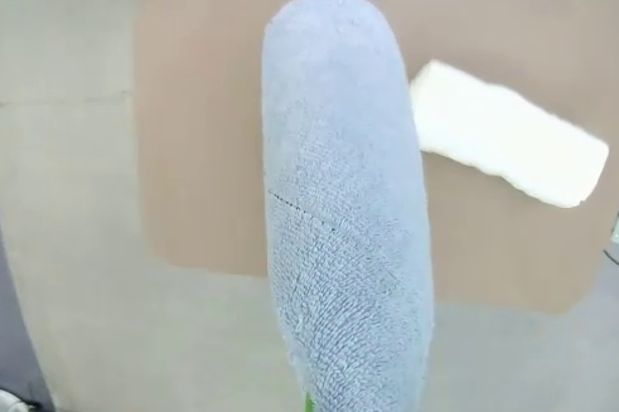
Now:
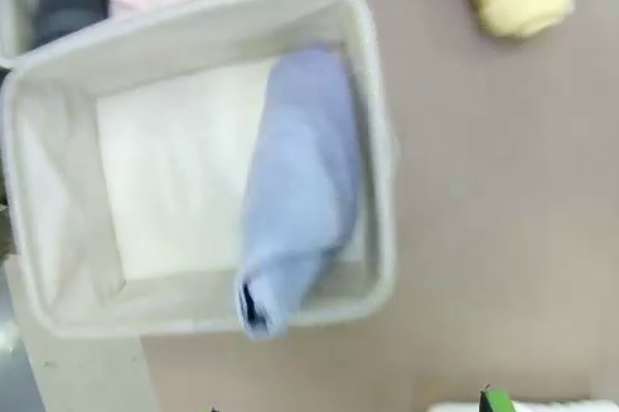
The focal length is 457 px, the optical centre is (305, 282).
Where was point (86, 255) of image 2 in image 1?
out of view
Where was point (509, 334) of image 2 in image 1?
[513, 33]
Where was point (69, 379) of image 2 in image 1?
[20, 124]
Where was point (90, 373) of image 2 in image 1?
[43, 117]
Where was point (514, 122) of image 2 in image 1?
out of view
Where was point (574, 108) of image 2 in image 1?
out of view
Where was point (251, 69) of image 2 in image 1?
out of view
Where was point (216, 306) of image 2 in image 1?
out of view
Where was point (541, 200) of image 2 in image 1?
out of view
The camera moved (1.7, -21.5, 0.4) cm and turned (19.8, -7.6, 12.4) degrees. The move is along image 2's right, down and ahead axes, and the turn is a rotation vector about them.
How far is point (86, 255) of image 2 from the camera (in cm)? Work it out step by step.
Same point in image 1: out of view, so can't triangulate
Depth ≈ 39.0 cm
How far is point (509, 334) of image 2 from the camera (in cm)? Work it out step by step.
Same point in image 1: (513, 33)
Lens distortion: too large to triangulate
Depth ≈ 43.0 cm
